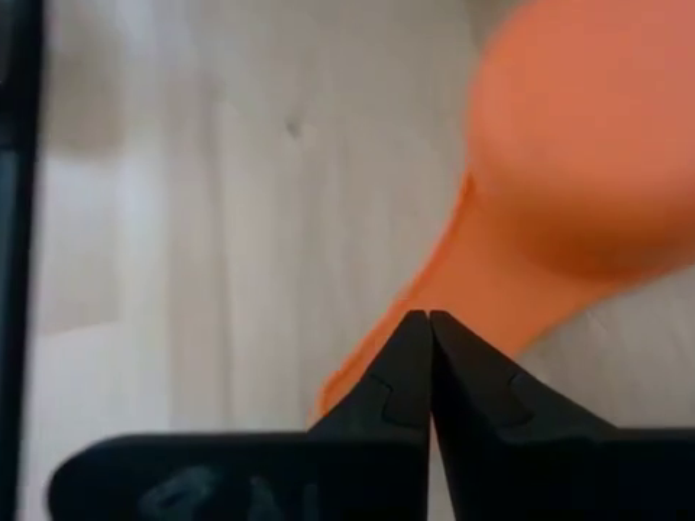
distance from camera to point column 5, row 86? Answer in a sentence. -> Its depth is about 21.2 cm.
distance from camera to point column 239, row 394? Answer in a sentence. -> Its depth is about 14.9 cm.
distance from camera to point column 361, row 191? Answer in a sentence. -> Its depth is about 14.8 cm.
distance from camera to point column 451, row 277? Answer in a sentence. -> Its depth is about 12.6 cm.
